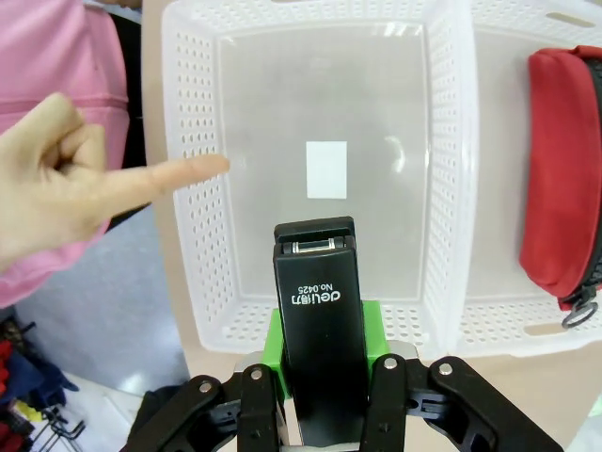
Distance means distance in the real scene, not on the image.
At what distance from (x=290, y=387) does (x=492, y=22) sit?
310 millimetres

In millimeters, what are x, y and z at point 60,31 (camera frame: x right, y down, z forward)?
(-257, -213, 252)

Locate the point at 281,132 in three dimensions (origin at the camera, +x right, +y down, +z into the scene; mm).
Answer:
(-18, -87, 292)

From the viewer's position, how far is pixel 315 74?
272 millimetres

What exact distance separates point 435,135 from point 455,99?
56mm

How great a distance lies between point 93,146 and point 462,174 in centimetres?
23.1

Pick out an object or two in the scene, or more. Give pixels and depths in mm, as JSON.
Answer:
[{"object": "white sticker", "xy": [326, 170], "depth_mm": 297}]

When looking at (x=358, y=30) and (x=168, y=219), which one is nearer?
(x=358, y=30)

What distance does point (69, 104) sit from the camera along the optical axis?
14.7cm

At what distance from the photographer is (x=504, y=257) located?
0.293 m

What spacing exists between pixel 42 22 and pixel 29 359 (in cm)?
283.2

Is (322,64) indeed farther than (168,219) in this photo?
No

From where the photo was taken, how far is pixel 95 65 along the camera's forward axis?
0.997 feet

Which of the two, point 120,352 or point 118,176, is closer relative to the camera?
point 118,176

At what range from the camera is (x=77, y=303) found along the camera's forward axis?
5.517 feet

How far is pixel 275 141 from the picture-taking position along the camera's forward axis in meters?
0.296

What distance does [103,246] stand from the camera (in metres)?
1.507

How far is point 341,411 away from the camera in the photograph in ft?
0.377
